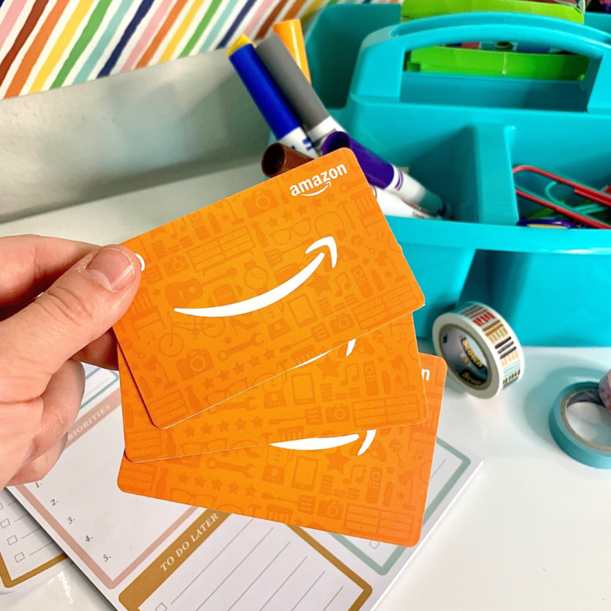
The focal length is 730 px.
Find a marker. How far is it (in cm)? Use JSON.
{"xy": [295, 159], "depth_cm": 35.2}
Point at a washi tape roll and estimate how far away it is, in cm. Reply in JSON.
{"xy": [479, 348], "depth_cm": 36.3}
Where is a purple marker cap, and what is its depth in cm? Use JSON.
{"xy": [363, 158], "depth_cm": 37.2}
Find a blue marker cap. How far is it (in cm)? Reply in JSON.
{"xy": [263, 91], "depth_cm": 38.1}
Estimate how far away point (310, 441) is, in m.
0.31
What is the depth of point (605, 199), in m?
0.40
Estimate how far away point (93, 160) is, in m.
0.44
